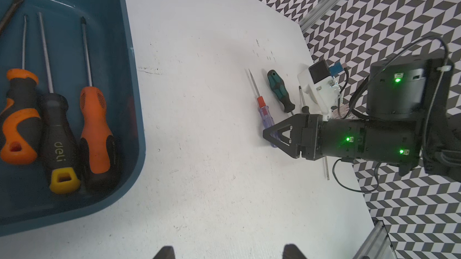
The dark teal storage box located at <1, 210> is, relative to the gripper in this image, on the left.
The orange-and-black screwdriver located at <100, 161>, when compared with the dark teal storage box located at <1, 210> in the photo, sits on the right.
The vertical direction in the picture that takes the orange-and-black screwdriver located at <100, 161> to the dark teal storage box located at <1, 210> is down.
